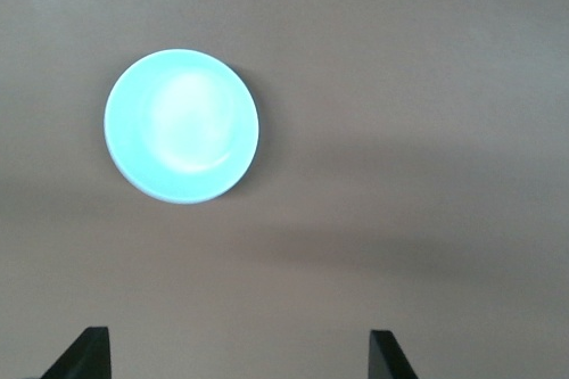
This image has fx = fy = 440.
The width across the blue bowl at (180, 124) works out to one hundred twenty-two millimetres.
Seen from the camera, the blue bowl at (180, 124) lies at a depth of three hundred seventy-seven millimetres.
